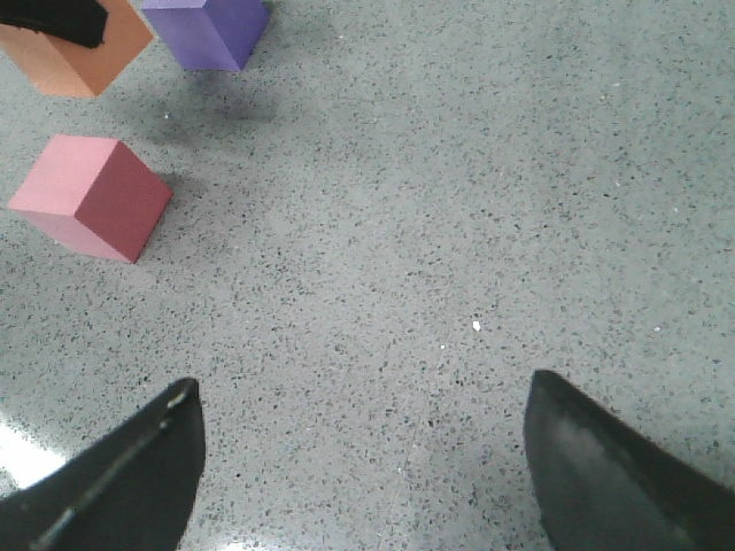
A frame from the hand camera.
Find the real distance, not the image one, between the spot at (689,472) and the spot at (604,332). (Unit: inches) 8.3 in
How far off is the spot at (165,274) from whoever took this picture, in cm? 37.4 cm
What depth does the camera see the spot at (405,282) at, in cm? 32.0 cm
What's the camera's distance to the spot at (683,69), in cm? 33.7 cm
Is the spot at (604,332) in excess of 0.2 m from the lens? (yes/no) yes
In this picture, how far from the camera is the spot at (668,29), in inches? 14.0 in
